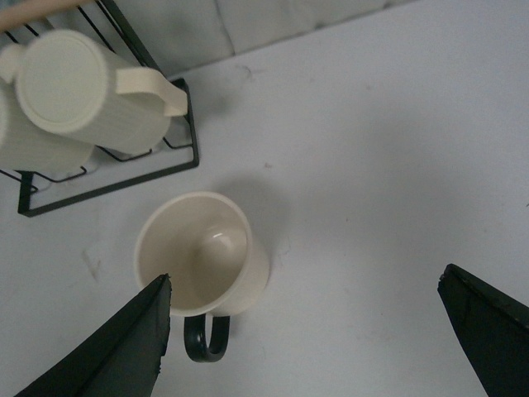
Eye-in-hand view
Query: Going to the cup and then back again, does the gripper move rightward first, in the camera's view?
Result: No
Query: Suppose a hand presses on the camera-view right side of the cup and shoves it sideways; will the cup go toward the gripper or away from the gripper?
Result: Away from the gripper
